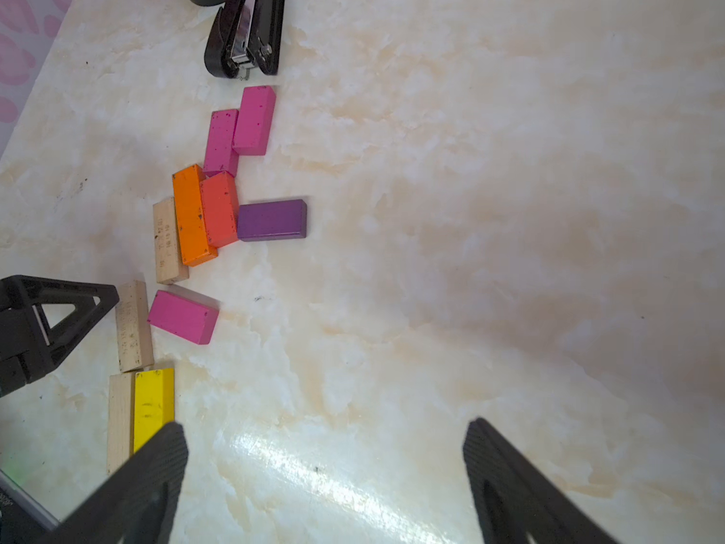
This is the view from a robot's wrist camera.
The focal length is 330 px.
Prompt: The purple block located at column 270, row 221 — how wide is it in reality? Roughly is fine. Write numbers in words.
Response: thirty-one millimetres

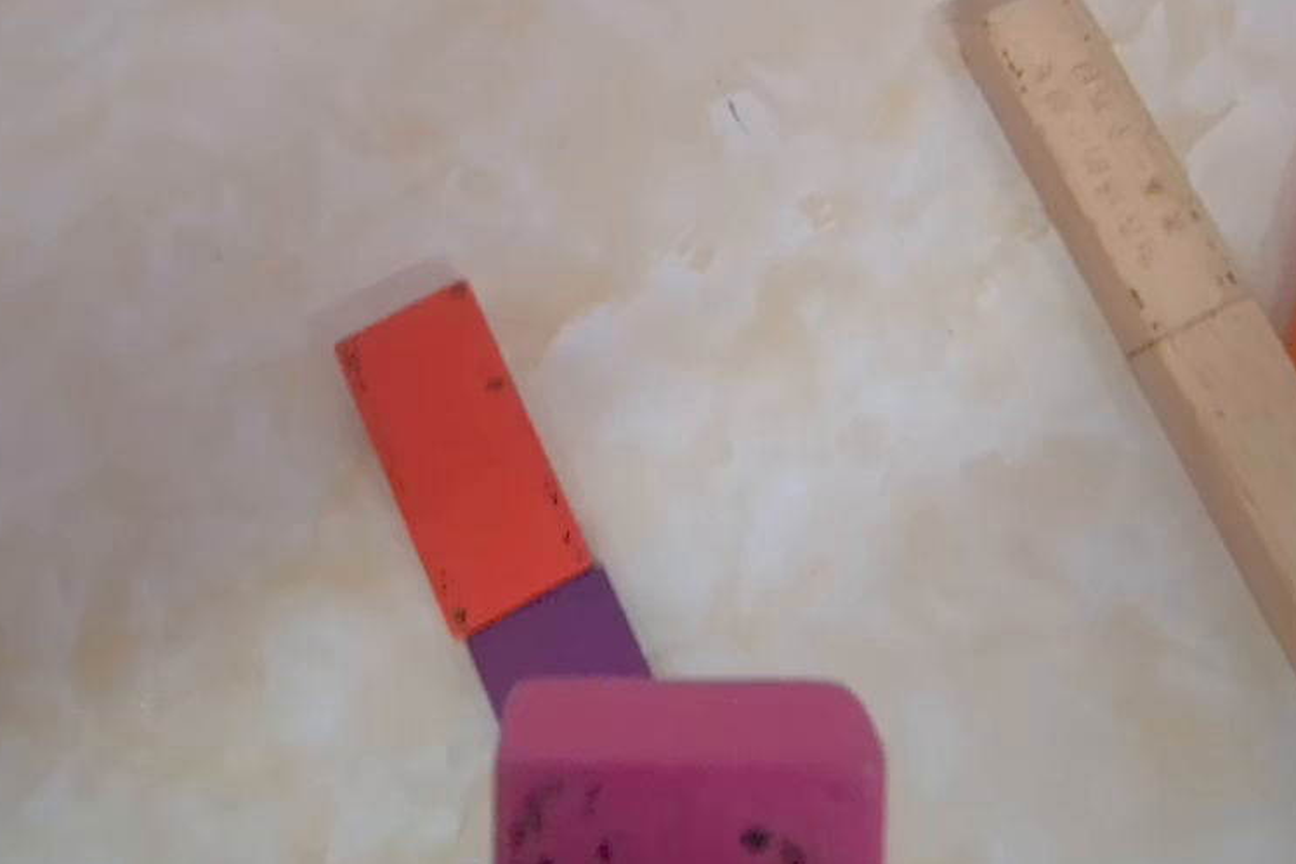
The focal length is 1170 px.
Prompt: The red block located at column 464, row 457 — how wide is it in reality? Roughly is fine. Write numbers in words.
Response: twenty-nine millimetres

